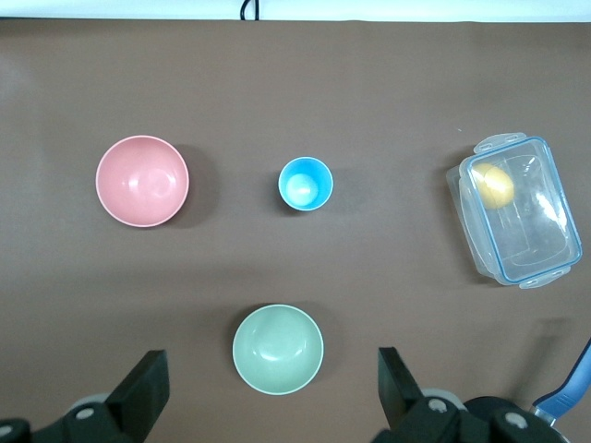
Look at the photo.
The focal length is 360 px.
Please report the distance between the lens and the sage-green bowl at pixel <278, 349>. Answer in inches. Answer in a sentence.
From where the picture was taken, the sage-green bowl at pixel <278, 349> is about 22.5 inches away.
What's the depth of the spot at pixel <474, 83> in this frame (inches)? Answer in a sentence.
Seen from the camera, the spot at pixel <474, 83> lies at a depth of 23.6 inches.
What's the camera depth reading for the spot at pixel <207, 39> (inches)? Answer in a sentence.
The z-distance from the camera to the spot at pixel <207, 39> is 22.8 inches.
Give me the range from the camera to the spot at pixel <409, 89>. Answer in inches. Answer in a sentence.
Seen from the camera, the spot at pixel <409, 89> lies at a depth of 23.4 inches.
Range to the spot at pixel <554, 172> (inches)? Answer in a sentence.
From where the picture was taken, the spot at pixel <554, 172> is about 21.4 inches away.
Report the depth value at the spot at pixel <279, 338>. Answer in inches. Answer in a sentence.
In camera coordinates, the spot at pixel <279, 338> has a depth of 22.5 inches.
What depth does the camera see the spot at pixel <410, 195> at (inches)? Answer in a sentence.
The spot at pixel <410, 195> appears at a camera distance of 23.3 inches.
